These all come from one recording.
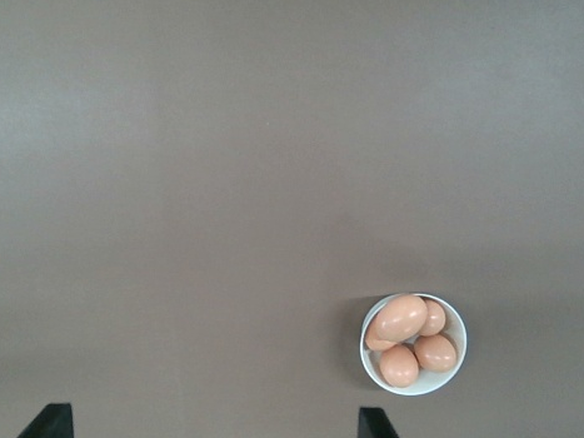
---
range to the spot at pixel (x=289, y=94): 0.546m.
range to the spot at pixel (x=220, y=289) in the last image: 0.565m.
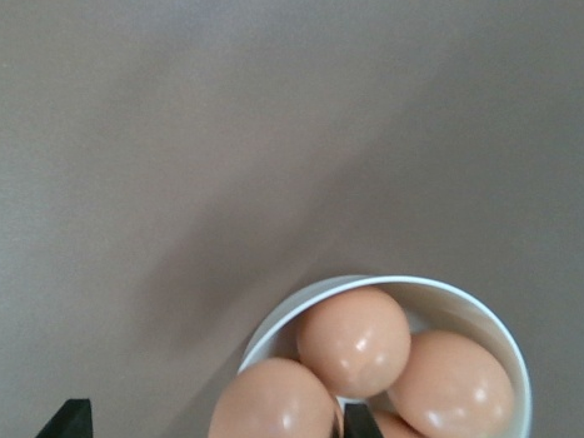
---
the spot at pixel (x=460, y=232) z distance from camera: 0.221m.
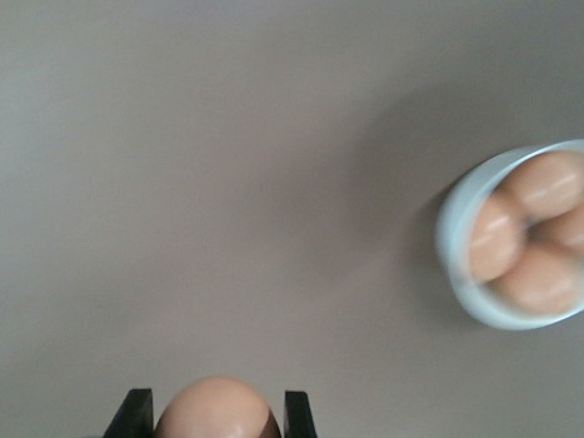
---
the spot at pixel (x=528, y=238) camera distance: 0.331m.
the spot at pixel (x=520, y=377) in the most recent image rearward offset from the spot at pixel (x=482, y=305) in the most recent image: 0.061m.
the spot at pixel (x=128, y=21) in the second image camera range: 0.182m.
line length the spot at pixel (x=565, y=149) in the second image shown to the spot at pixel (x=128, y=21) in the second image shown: 0.195m.
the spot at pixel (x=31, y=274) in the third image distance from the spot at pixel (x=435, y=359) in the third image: 0.295m.
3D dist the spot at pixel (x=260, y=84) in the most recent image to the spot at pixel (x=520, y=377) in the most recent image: 0.306m.
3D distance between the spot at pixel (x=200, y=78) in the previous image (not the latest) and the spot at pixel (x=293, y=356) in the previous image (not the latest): 0.118m.
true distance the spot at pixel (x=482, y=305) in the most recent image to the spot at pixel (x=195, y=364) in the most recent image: 0.201m.
